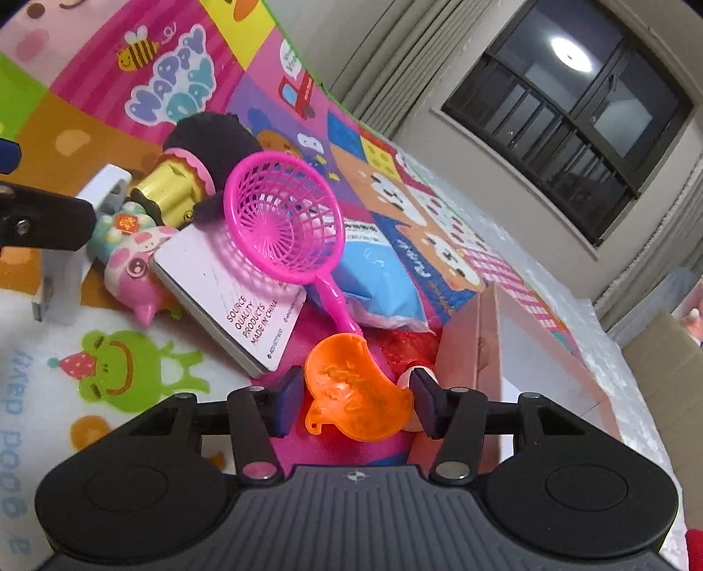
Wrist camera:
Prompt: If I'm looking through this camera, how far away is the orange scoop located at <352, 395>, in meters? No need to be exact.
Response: 0.14 meters

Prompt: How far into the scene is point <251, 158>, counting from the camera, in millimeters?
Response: 163 millimeters

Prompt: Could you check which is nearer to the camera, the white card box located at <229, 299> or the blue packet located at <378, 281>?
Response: the white card box

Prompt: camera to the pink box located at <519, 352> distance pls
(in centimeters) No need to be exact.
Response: 28 centimeters

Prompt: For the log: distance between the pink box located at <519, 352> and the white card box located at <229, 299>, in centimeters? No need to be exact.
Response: 25 centimeters

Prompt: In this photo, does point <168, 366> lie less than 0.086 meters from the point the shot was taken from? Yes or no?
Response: no

